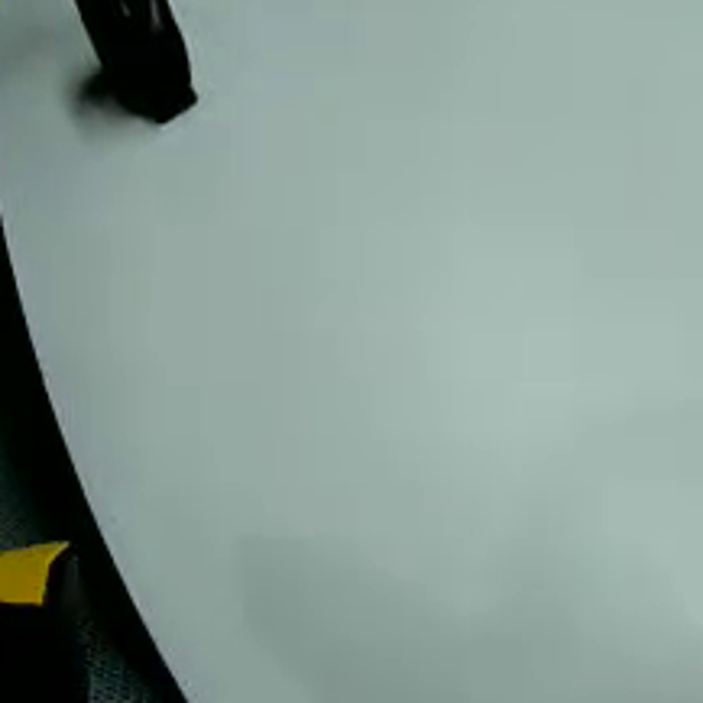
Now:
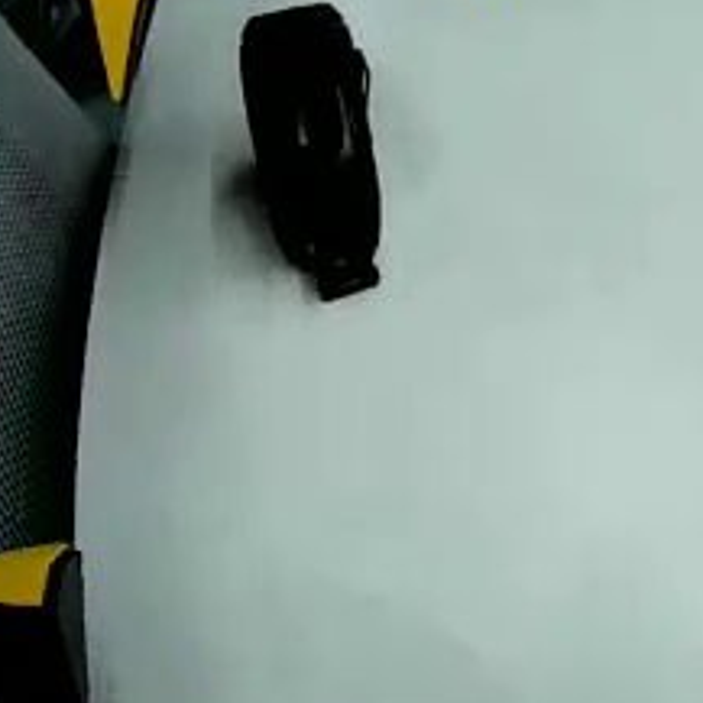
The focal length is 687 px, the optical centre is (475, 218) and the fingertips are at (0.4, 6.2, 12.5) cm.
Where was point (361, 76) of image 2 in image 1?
out of view
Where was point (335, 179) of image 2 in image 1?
[153, 46]
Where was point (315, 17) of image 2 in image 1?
out of view
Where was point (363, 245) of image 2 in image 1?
[182, 82]
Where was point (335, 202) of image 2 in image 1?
[157, 57]
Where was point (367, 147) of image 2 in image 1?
[171, 20]
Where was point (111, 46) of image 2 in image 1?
out of view
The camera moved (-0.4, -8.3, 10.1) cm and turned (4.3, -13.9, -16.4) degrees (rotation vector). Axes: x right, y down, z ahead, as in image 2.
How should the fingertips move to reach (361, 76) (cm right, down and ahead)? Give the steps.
Match in image 1: out of view, so can't triangulate
Estimated depth ≈ 26.7 cm
Right of the camera ≈ -4.6 cm
Down from the camera ≈ -5.7 cm
From the fingertips = (right, down, depth) − fingertips = (-4.6, -5.7, 26.7) − (0.4, 6.2, 12.5) = (-5.0, -11.9, 14.2) cm
Between the fingers? no
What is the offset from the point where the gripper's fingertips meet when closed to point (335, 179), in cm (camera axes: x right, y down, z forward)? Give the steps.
Match in image 1: (153, 46)
Lens distortion: too large to triangulate
Estimated depth ≈ 25.1 cm
Right of the camera = (x − centre x) × depth / focal length = (335 − 475) × 25.1 / 687 = -5.1 cm
Down from the camera = (y − centre y) × depth / focal length = (179 − 218) × 25.1 / 687 = -1.4 cm
From the fingertips = (right, down, depth) − fingertips = (-5.1, -1.4, 25.1) − (0.4, 6.2, 12.5) = (-5.5, -7.6, 12.6) cm
Between the fingers? no
